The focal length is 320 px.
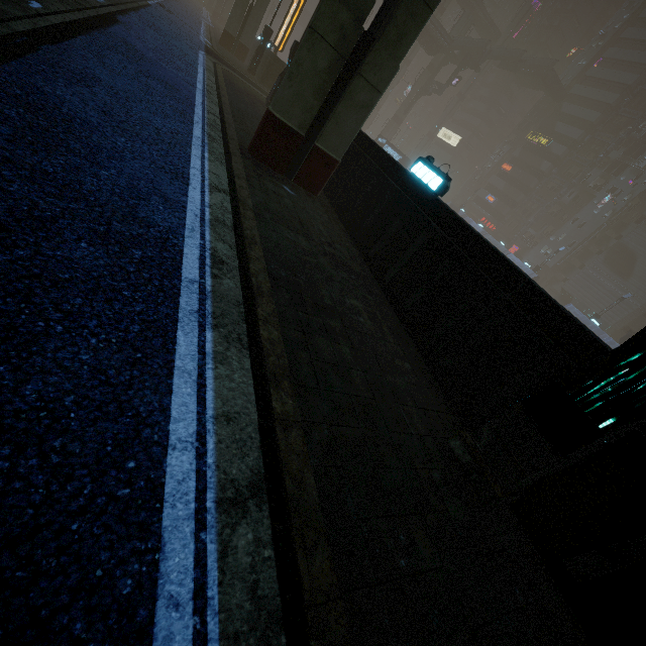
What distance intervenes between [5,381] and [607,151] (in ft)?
243

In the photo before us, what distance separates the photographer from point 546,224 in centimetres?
5925

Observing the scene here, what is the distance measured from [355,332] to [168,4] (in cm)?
3241

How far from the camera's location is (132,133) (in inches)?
199

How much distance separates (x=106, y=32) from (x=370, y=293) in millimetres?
9624

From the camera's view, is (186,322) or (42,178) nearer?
(186,322)

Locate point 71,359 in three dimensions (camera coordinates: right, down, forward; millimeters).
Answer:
(-1657, 242, 2125)

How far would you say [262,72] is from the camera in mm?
22641

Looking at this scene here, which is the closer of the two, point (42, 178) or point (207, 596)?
point (207, 596)

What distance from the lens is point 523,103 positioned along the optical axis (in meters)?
74.0

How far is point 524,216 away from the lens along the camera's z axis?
201ft

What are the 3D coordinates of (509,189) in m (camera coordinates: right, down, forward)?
(35.73, -25.66, 61.97)

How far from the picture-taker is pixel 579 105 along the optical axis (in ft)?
184

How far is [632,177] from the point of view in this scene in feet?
162

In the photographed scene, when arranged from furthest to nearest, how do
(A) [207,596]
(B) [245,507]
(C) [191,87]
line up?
(C) [191,87], (B) [245,507], (A) [207,596]

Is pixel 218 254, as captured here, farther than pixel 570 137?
No

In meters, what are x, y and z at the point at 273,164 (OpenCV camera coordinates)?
(-1.29, -4.11, 8.36)

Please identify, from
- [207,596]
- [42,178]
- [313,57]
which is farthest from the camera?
[313,57]

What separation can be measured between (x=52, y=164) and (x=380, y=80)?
23.8 ft

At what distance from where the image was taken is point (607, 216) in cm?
5069

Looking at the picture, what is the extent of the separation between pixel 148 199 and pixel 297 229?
9.64 ft

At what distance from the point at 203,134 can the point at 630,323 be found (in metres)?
61.0

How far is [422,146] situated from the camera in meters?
75.9
